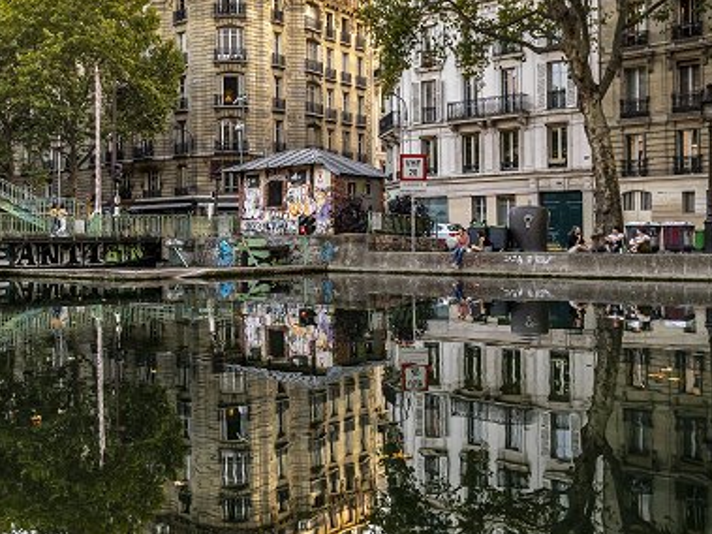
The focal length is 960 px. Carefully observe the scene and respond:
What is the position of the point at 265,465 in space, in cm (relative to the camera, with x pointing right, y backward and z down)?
(-65, -686, 142)

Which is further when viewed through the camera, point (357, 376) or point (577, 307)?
point (577, 307)

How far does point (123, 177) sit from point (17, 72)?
68.6 ft

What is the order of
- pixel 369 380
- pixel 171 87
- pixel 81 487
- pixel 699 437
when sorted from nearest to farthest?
pixel 81 487, pixel 699 437, pixel 369 380, pixel 171 87

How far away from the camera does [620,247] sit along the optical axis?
32203 mm

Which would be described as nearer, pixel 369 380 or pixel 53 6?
pixel 369 380

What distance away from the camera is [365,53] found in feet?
245

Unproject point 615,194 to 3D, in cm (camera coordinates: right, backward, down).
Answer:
(843, -3201, -238)

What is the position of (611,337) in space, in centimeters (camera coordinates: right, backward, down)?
(377, -1461, 104)

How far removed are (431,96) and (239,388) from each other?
4668cm

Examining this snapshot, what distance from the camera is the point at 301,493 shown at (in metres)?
6.10

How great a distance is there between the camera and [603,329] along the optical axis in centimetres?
1586

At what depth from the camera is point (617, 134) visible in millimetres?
48368

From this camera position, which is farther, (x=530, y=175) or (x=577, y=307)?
(x=530, y=175)

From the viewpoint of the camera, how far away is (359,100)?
242 feet

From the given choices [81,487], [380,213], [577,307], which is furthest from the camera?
[380,213]

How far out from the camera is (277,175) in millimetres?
43283

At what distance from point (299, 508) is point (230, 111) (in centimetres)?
5748

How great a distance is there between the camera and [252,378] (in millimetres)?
10869

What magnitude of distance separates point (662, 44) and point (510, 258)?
19.6m

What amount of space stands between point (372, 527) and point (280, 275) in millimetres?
32004

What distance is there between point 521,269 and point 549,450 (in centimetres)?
2563

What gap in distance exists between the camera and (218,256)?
1590 inches
